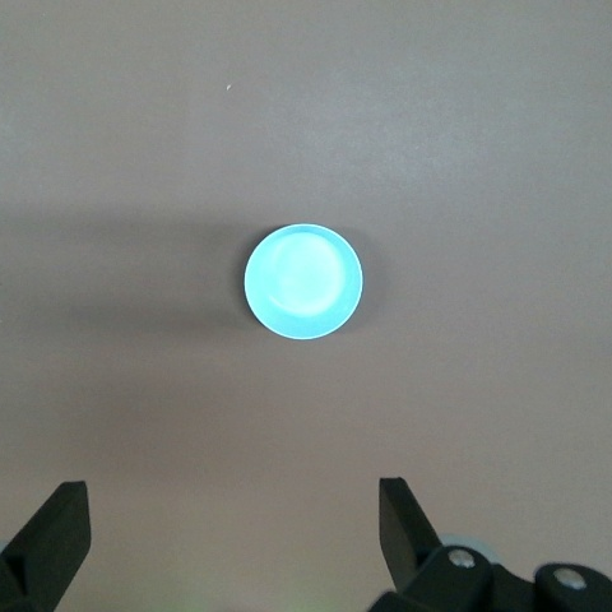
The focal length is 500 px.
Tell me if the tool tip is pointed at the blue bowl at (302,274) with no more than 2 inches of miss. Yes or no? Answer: no
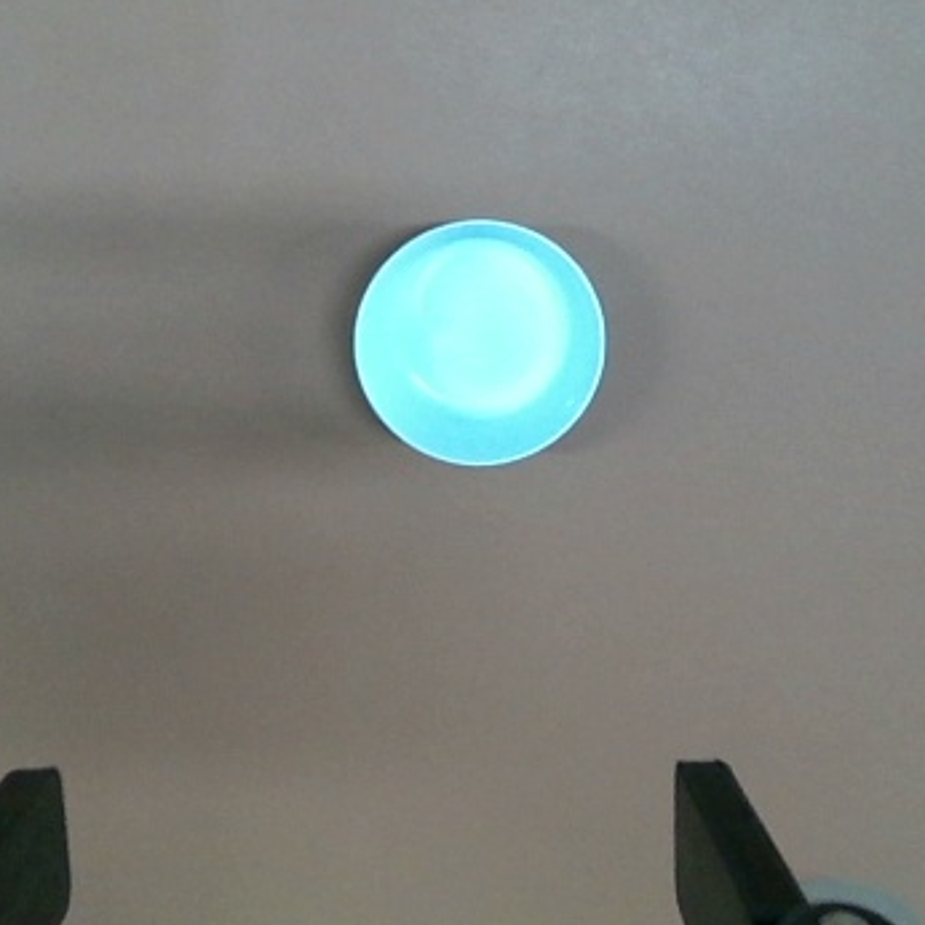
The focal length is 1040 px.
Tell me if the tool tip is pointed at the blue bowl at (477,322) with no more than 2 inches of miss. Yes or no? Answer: no
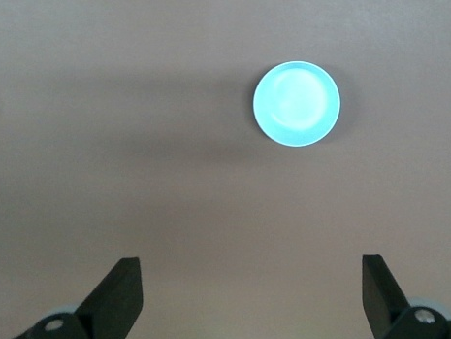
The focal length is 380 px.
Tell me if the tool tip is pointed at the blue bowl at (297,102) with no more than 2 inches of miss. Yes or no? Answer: no
